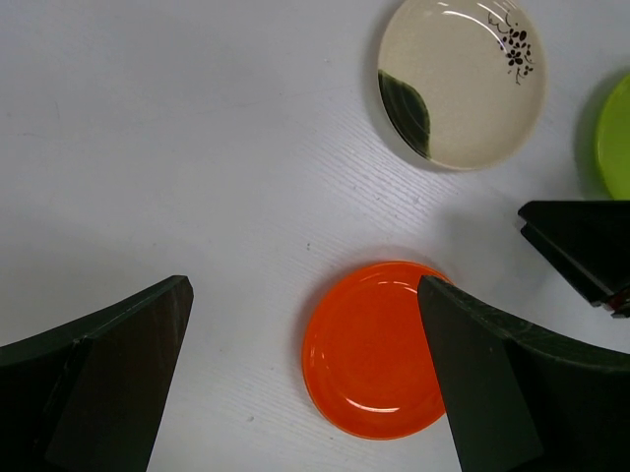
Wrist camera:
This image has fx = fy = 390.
<question>How far left or right of the fingertips is the lime green plate at 613,128? Roughly is fine.</question>
<answer>Right: 28 cm</answer>
<question>Which way is the cream plate at 463,69 from the fingertips, left or right, and how far? Roughly is fine.</question>
<answer>Right: 13 cm</answer>
<question>Does the end effector need a leftward or rightward shift to align with the orange plate at 370,379?</question>
<answer>Right</answer>
<question>Approach-axis distance from fingertips to the lime green plate at 613,128, please. Roughly is fine.</question>
<answer>Approximately 22 cm</answer>
<question>remaining fingertip advance to the orange plate at 370,379? Roughly is fine.</question>
<answer>Approximately 3 cm</answer>
